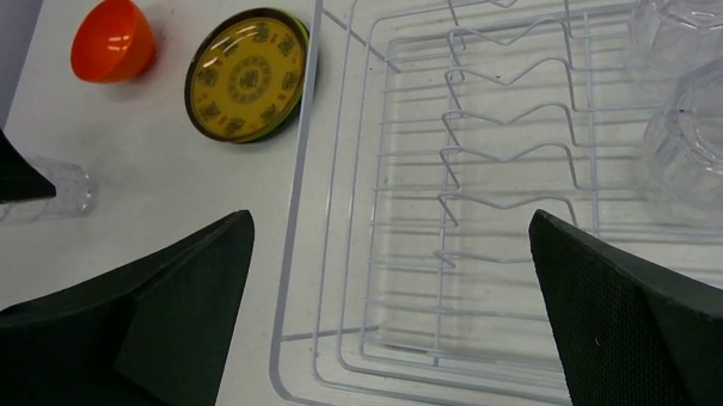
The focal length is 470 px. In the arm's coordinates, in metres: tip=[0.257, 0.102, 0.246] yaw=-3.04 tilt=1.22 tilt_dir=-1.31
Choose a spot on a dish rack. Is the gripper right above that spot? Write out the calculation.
Dish rack: at (473, 104)
Spot straight below the gripper: (517, 262)
Error right in the image ~ -0.026 m
Error up in the image ~ 0.133 m
Image right, in the arm's axes = (cos(yaw), sin(yaw)) = (cos(-3.04), sin(-3.04)) = (-0.995, -0.101)
Image up, in the arm's axes = (-sin(yaw), cos(yaw)) = (0.101, -0.995)
Move = error right * image right + error up * image up = -0.026 * (-0.995, -0.101) + 0.133 * (0.101, -0.995) = (0.039, -0.130) m
New position = tip + move = (0.257, 0.102) + (0.039, -0.130) = (0.296, -0.028) m
Length of the move = sqrt(0.039**2 + (-0.130)**2) = 0.136 m
Lined up (within 0.02 m)? 0.136 >= 0.02, so no
